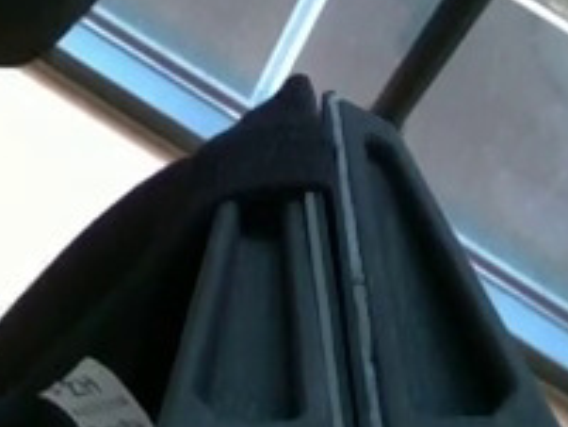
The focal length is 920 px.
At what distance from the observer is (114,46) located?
1.393m

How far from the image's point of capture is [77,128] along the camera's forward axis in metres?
1.323

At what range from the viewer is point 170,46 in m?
1.453

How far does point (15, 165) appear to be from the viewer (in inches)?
49.64

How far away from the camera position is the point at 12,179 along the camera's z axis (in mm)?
1249
